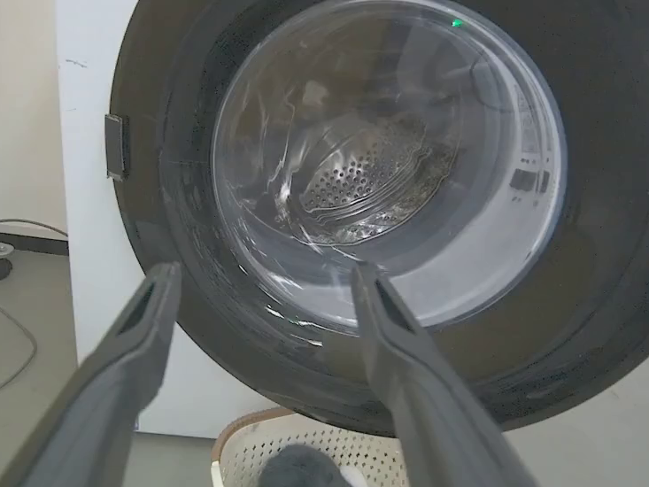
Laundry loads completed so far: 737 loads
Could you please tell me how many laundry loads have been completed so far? So far, 737 loads have been completed.
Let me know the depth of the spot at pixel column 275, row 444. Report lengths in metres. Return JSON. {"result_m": 0.567}
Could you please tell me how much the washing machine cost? I'm sorry, but I can't tell its price from the photo.
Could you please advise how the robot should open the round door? Pull gently by its edge
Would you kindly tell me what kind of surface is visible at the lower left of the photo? A plain grey floor
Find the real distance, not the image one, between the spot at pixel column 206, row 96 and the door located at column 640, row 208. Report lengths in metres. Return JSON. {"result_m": 0.360}
